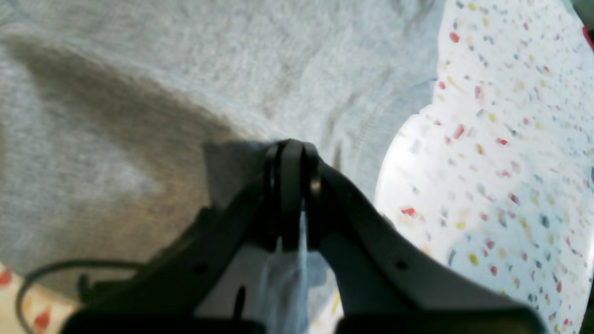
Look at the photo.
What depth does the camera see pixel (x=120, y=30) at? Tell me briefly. Pixel (x=120, y=30) lies at roughly 5.7in from the camera.
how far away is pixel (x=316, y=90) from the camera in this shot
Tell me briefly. In camera coordinates, pixel (x=316, y=90) has a depth of 7.6in.
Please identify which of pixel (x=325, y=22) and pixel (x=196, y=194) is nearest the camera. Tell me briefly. For pixel (x=325, y=22) versus pixel (x=196, y=194), closer to the camera is pixel (x=196, y=194).
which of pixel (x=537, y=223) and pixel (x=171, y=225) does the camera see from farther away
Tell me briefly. As for pixel (x=537, y=223) and pixel (x=171, y=225), the farther away is pixel (x=537, y=223).
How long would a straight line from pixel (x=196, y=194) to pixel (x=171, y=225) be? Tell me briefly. Measured in 3D, the distance from pixel (x=196, y=194) to pixel (x=171, y=225) is 1.0in.
